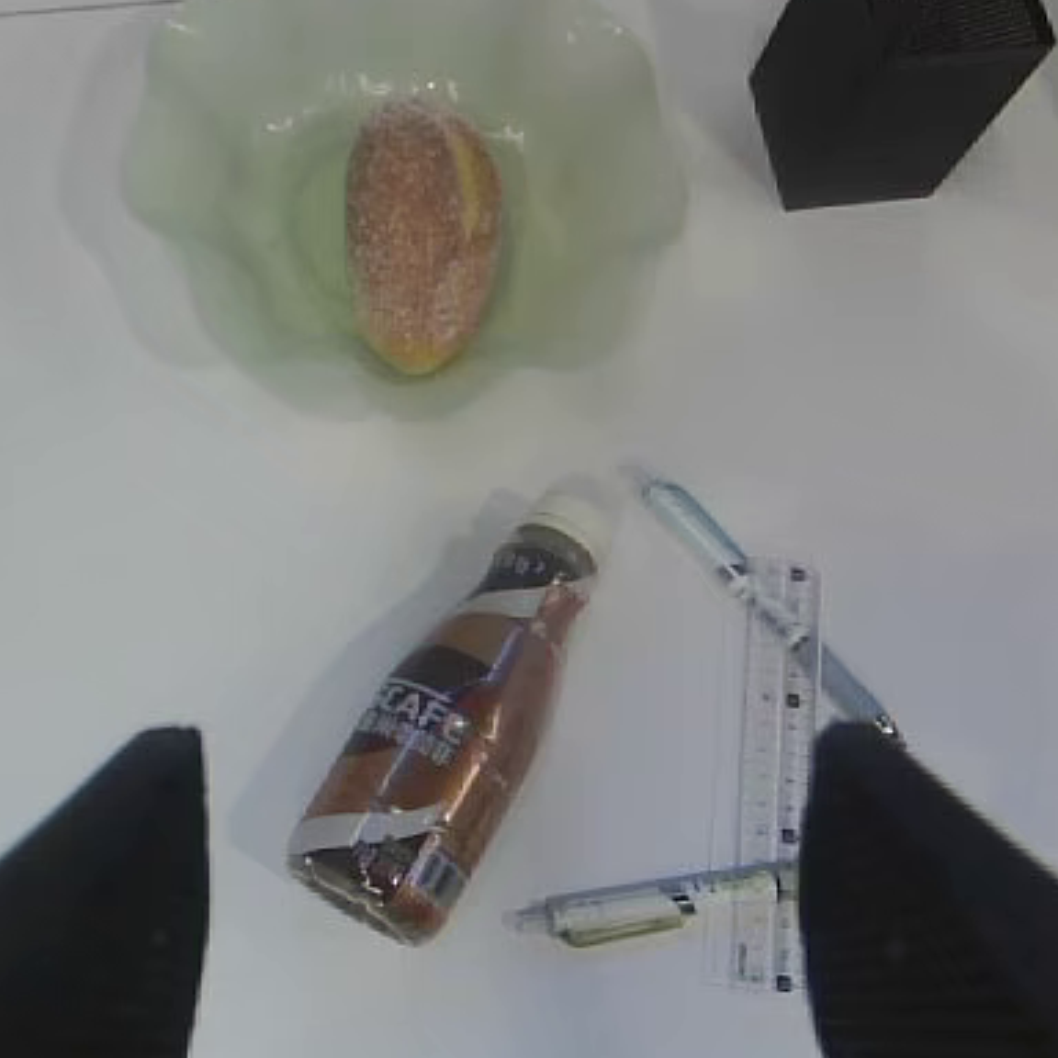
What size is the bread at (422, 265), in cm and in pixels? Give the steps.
Actual size ≈ 10.6 cm
Edge pixels: (422, 103), (422, 373)
Size in pixels = 373 − 103 = 270 px
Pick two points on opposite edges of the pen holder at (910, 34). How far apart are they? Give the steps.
Actual size ≈ 12.6 cm
Edge pixels: (759, 62), (1053, 34)
Size in pixels = √((1053 − 759)² + (62 − 34)²) = 295 px
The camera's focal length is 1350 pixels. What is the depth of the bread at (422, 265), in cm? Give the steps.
Depth = focal length × actual size ÷ size in pixels = 1350 × 10.6 ÷ 270 = 53.0 cm
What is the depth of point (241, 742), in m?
0.49
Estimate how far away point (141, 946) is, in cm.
10.0
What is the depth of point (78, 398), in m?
0.53
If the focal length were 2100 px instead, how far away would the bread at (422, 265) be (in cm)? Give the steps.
Depth = focal length × actual size ÷ size in pixels = 2100 × 10.6 ÷ 270 = 82.4 cm
